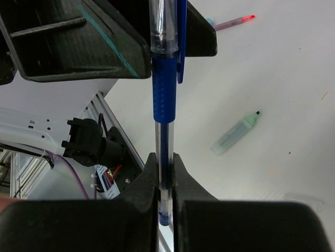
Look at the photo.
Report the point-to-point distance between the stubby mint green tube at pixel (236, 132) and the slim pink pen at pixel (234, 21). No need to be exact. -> Approximately 26 cm
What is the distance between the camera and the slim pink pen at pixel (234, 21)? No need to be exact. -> Approximately 47 cm
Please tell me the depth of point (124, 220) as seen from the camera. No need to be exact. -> Approximately 4 cm
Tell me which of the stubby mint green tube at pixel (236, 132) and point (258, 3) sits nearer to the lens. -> The stubby mint green tube at pixel (236, 132)
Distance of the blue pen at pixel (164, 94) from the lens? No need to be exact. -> Approximately 9 cm
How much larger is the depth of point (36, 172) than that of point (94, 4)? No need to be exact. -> Approximately 75 cm
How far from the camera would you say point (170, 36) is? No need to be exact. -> Approximately 8 cm
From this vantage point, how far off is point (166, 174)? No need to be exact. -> Approximately 12 cm
